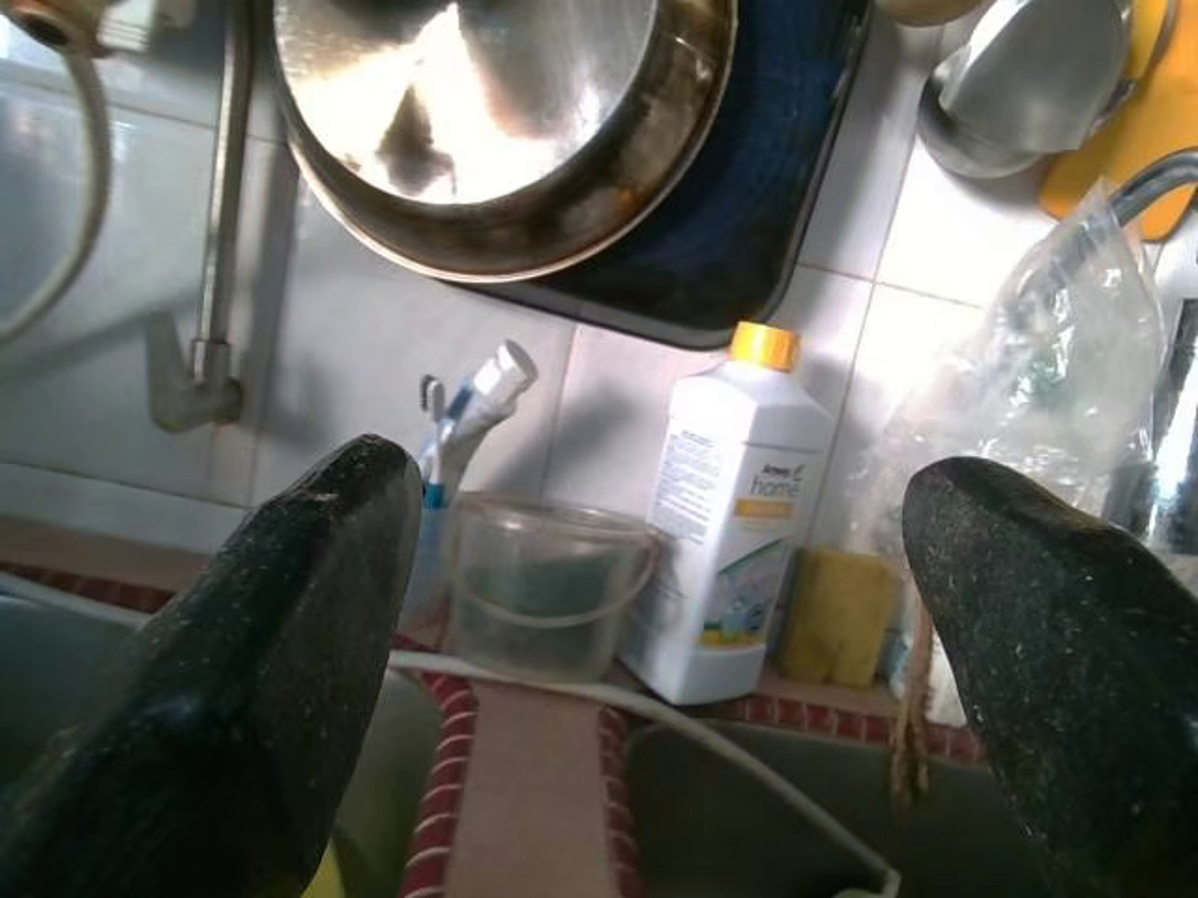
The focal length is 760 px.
The white bottle length? Round it. Don't use digits.
nine inches
What would you say the width of the white bottle is? Round it. Don't use digits.
three inches
